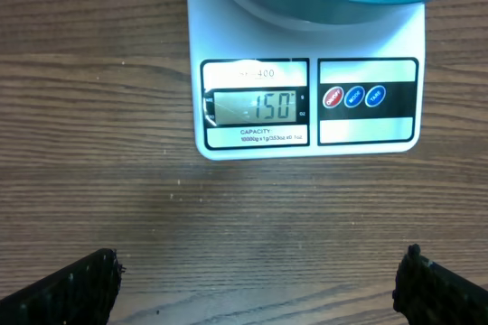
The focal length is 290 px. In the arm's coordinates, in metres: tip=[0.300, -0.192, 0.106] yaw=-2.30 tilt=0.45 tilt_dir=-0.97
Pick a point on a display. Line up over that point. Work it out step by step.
Display: pixel (242, 107)
Spot straight below the gripper: (243, 207)
Error right in the image ≈ -0.002 m
Error up in the image ≈ 0.067 m
Image right, in the arm's axes = (cos(yaw), sin(yaw)) = (cos(-2.30), sin(-2.30)) = (-0.666, -0.746)
Image up, in the arm's axes = (-sin(yaw), cos(yaw)) = (0.746, -0.666)
Move = error right × image right + error up × image up = -0.002 × (-0.666, -0.746) + 0.067 × (0.746, -0.666) = (0.051, -0.043) m
Goal = tip + move = (0.300, -0.192) + (0.051, -0.043) = (0.351, -0.235) m
Length of the move = √(0.051² + (-0.043)²) = 0.067 m
Already lined up (within 0.02 m)? 0.067 ≥ 0.02, so no
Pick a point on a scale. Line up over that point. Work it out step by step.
Scale: pixel (307, 87)
Spot straight below the gripper: (243, 207)
Error right in the image ≈ 0.039 m
Error up in the image ≈ 0.081 m
Image right, in the arm's axes = (cos(yaw), sin(yaw)) = (cos(-2.30), sin(-2.30)) = (-0.666, -0.746)
Image up, in the arm's axes = (-sin(yaw), cos(yaw)) = (0.746, -0.666)
Move = error right × image right + error up × image up = 0.039 × (-0.666, -0.746) + 0.081 × (0.746, -0.666) = (0.034, -0.083) m
Goal = tip + move = (0.300, -0.192) + (0.034, -0.083) = (0.334, -0.275) m
Length of the move = √(0.034² + (-0.083)²) = 0.090 m
Already lined up (within 0.02 m)? 0.090 ≥ 0.02, so no
